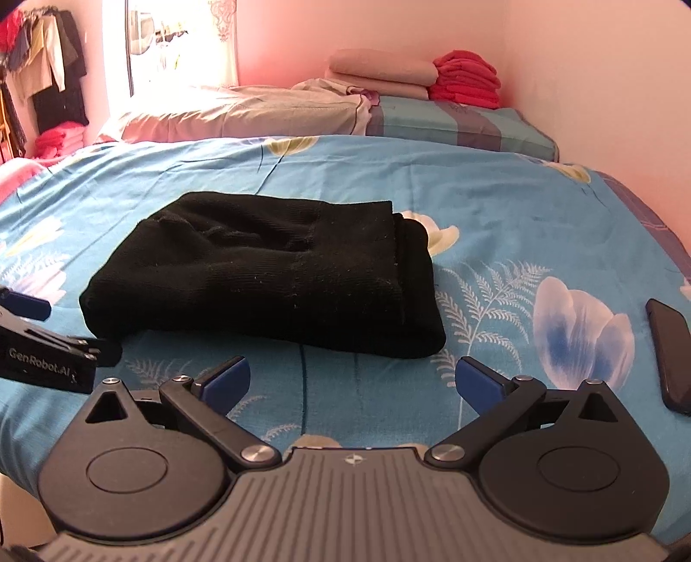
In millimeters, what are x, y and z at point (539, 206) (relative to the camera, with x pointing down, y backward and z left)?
(-106, -407, -271)

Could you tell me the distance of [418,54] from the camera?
1250mm

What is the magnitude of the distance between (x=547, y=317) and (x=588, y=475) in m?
0.23

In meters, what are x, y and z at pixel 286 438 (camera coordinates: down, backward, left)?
(0.087, -0.159, 0.036)

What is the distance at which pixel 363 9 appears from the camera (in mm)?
1129

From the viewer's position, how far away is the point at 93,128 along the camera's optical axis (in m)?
1.48

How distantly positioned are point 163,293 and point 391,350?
15.0cm

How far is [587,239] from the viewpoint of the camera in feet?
1.15

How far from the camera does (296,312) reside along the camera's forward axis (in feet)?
0.60

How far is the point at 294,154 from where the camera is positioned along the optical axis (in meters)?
0.52

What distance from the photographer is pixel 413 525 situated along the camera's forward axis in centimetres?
3.9

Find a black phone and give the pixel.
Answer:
[671,355]

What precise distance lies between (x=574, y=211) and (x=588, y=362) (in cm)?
31.8

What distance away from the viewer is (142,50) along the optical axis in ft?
5.04

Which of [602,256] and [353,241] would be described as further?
[602,256]

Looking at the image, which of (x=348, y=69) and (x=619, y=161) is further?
(x=348, y=69)

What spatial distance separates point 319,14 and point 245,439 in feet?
5.57

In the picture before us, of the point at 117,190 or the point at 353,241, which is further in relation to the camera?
the point at 117,190
